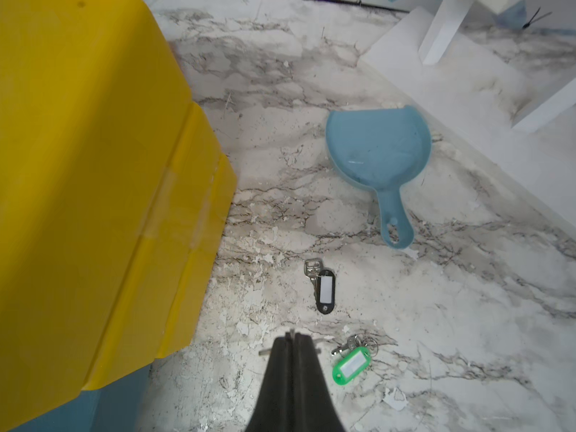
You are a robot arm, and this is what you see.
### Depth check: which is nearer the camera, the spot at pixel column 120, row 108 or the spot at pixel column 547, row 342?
spot at pixel column 120, row 108

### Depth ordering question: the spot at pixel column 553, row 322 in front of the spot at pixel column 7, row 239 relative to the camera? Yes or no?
no

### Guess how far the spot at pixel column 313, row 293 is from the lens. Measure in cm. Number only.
29.9

